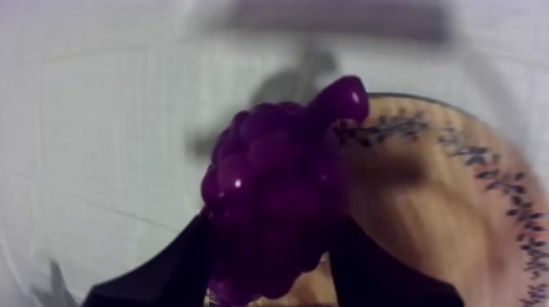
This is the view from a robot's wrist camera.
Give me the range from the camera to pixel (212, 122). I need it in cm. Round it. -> Maybe 23 centimetres.
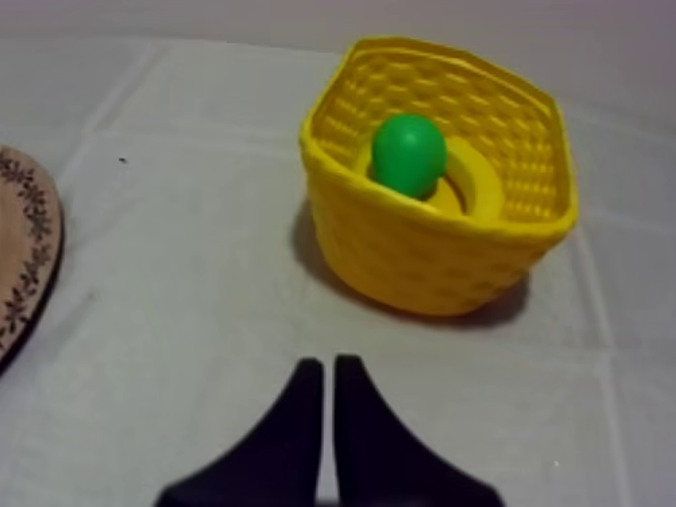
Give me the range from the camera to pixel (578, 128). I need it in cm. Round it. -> Maybe 57 centimetres.
